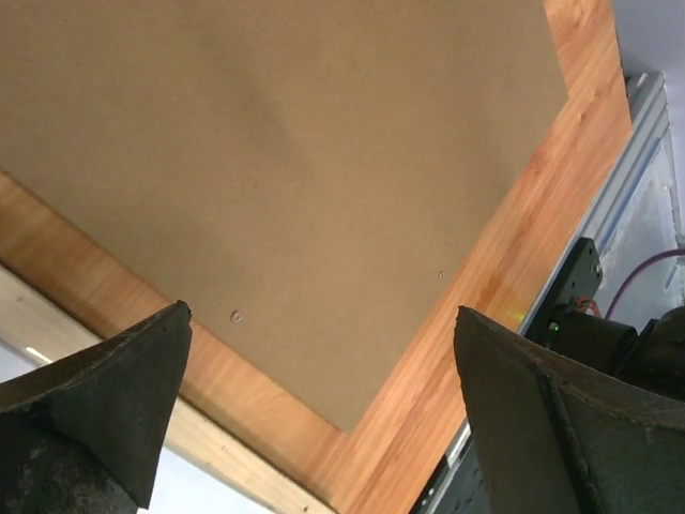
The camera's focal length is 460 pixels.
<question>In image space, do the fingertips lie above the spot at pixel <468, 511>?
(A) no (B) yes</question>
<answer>B</answer>
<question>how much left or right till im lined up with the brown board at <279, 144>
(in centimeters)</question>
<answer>1.9 cm left.</answer>
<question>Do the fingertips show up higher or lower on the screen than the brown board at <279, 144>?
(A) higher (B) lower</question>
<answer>B</answer>
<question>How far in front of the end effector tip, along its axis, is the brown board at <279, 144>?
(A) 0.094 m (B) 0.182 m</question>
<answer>A</answer>
